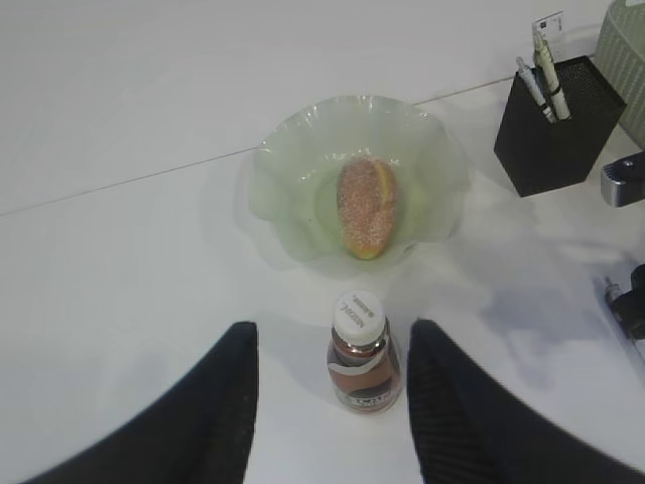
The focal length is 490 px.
Input: What is the distance between the counter at (121,252) and the coffee bottle at (363,354), measured point to point? [m] Just the number.
Output: 0.337
Input: Work out how far the black pen holder at (555,127) is from the camera's viewpoint. [m] Just the number.
Output: 0.443
Input: Estimate, in the real 3D scene, the distance from the plate at (286,193) to the black pen holder at (555,127). [m] Just the number.
Output: 0.266
